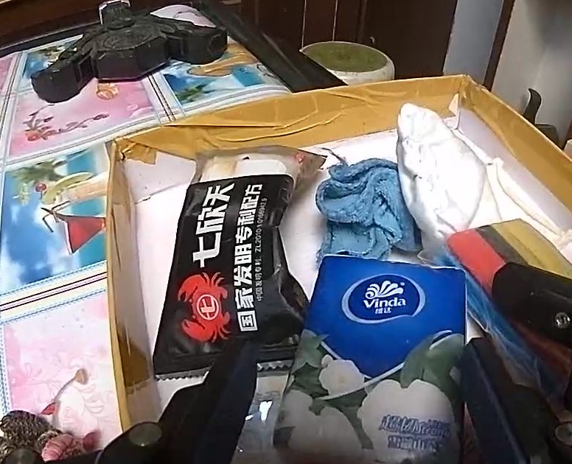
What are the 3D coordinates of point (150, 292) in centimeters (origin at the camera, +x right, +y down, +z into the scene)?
(-6.5, 2.8, 21.0)

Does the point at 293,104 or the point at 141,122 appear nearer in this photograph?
the point at 293,104

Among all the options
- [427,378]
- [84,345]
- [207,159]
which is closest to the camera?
[427,378]

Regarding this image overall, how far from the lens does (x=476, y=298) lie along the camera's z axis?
0.151 meters

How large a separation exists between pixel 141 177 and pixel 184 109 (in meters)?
0.117

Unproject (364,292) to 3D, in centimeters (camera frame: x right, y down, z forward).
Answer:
(2.5, 2.0, 14.6)

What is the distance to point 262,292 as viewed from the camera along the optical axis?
170mm

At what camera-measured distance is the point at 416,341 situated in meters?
0.130

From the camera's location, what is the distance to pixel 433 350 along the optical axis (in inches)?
4.97

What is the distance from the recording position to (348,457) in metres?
0.110

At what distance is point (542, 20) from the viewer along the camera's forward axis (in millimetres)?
983

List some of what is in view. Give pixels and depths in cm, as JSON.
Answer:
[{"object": "table", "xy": [17, 202], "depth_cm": 26.5}, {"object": "blue Vinda tissue pack", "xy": [380, 356], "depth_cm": 12.8}, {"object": "yellow-walled box", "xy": [116, 246], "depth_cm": 18.8}]

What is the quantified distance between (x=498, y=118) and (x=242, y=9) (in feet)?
3.847

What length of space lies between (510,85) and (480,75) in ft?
0.976

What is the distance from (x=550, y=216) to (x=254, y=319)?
17.2 cm

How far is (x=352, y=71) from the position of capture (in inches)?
41.60

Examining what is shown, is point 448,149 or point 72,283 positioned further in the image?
point 72,283

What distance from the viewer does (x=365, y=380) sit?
0.405 ft
